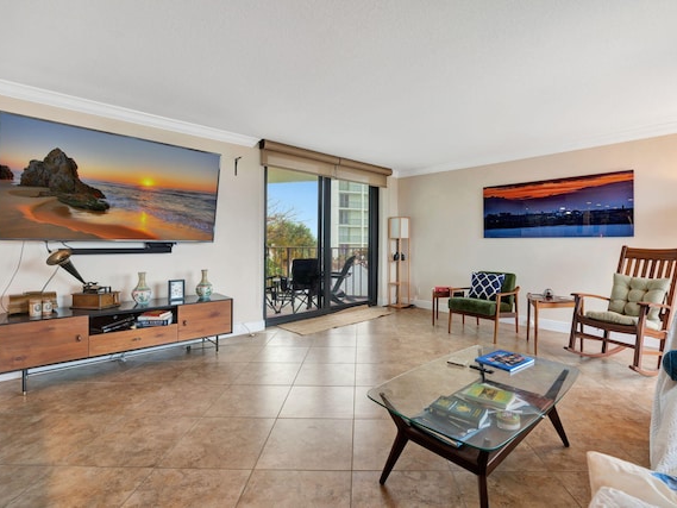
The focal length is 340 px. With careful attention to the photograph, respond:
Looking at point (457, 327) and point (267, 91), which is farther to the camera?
point (457, 327)

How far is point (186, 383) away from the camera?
2.72m

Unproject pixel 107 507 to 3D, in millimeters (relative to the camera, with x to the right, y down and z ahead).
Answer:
(-961, 1059, 1462)

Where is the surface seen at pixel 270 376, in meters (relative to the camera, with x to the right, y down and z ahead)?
(-0.55, 1.01, 2.82)

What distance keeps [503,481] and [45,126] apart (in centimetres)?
388

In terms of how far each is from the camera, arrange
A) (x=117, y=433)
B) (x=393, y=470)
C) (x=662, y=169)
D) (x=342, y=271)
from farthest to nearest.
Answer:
(x=342, y=271)
(x=662, y=169)
(x=117, y=433)
(x=393, y=470)

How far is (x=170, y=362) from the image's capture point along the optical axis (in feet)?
10.5

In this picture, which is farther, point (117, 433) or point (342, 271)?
point (342, 271)

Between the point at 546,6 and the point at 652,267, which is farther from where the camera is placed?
the point at 652,267

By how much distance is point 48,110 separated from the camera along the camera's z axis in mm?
2971

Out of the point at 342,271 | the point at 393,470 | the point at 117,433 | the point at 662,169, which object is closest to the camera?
the point at 393,470

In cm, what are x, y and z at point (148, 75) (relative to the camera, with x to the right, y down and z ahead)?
(-142, -134, 261)

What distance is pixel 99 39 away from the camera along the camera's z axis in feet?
7.13

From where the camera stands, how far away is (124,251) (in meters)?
3.29

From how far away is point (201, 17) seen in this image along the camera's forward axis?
76.2 inches

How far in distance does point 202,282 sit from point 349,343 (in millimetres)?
1655

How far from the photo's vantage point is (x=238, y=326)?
407 centimetres

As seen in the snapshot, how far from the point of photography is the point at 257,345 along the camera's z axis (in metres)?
3.65

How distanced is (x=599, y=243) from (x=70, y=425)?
5.10 metres

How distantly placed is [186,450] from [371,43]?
8.49 ft

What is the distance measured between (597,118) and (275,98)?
312cm

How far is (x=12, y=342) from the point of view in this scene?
8.11ft

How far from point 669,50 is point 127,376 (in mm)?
4578
